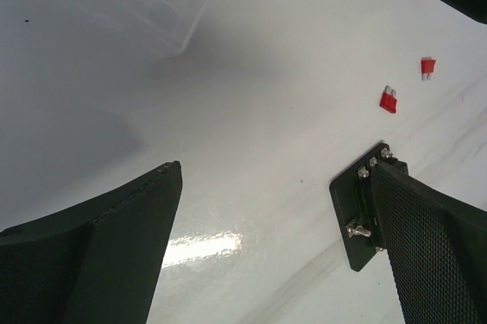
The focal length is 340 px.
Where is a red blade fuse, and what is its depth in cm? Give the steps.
Pixel: (388, 102)
Opposite edges: (387, 110), (390, 87)
Span in pixels = √((390 − 387)² + (110 − 87)²) = 23 px
Real span ≈ 2.0 cm
Distance from the camera = focal length × real span / span in pixels = 340 × 2.0 / 23 = 29.6 cm
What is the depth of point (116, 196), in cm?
10.1
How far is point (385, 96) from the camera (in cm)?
27.4
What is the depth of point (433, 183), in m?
0.343
